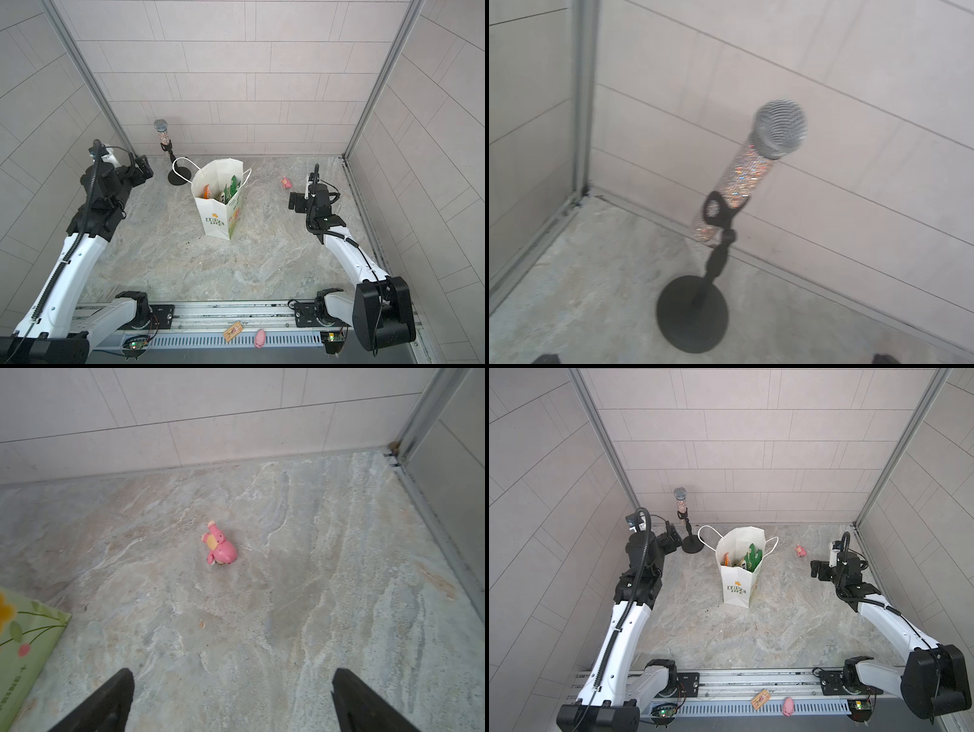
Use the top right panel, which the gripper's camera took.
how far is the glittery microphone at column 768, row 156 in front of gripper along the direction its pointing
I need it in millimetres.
~243 millimetres
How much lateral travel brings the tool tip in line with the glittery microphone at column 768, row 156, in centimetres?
5.0 centimetres to the right
